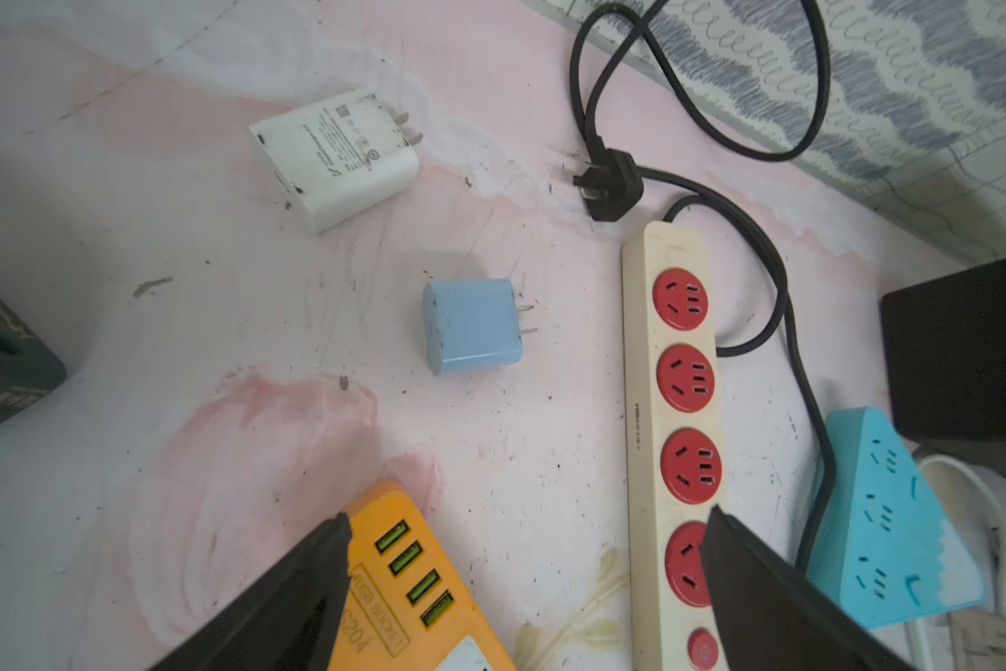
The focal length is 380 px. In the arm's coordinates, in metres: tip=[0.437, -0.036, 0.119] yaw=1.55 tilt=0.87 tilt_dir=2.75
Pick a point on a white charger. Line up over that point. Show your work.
White charger: pixel (338, 156)
Spot straight below the gripper: (450, 505)
Error right in the image ≈ -0.066 m
Error up in the image ≈ 0.139 m
Image right, in the arm's axes = (cos(yaw), sin(yaw)) = (cos(1.55), sin(1.55)) = (0.021, 1.000)
Image up, in the arm's axes = (-sin(yaw), cos(yaw)) = (-1.000, 0.021)
Move = error right × image right + error up × image up = -0.066 × (0.021, 1.000) + 0.139 × (-1.000, 0.021) = (-0.140, -0.063) m
Target = tip + move = (0.437, -0.036) + (-0.140, -0.063) = (0.297, -0.099) m
Length of the move = √((-0.140)² + (-0.063)²) = 0.154 m
Lined up before the move (within 0.02 m)? 0.154 ≥ 0.02, so no
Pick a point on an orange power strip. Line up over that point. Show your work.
Orange power strip: pixel (399, 575)
Spot straight below the gripper: (450, 505)
Error right in the image ≈ -0.024 m
Error up in the image ≈ -0.018 m
Image right, in the arm's axes = (cos(yaw), sin(yaw)) = (cos(1.55), sin(1.55)) = (0.021, 1.000)
Image up, in the arm's axes = (-sin(yaw), cos(yaw)) = (-1.000, 0.021)
Move = error right × image right + error up × image up = -0.024 × (0.021, 1.000) + (-0.018) × (-1.000, 0.021) = (0.017, -0.024) m
Target = tip + move = (0.437, -0.036) + (0.017, -0.024) = (0.454, -0.060) m
Length of the move = √(0.017² + (-0.024)²) = 0.029 m
Lined up before the move (within 0.02 m)? 0.029 ≥ 0.02, so no
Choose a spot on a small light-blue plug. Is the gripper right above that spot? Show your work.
Small light-blue plug: pixel (471, 325)
Spot straight below the gripper: (450, 505)
Error right in the image ≈ -0.002 m
Error up in the image ≈ 0.074 m
Image right, in the arm's axes = (cos(yaw), sin(yaw)) = (cos(1.55), sin(1.55)) = (0.021, 1.000)
Image up, in the arm's axes = (-sin(yaw), cos(yaw)) = (-1.000, 0.021)
Move = error right × image right + error up × image up = -0.002 × (0.021, 1.000) + 0.074 × (-1.000, 0.021) = (-0.074, 0.000) m
Target = tip + move = (0.437, -0.036) + (-0.074, 0.000) = (0.363, -0.036) m
Length of the move = √((-0.074)² + 0.000²) = 0.074 m
Lined up (within 0.02 m)? 0.074 ≥ 0.02, so no
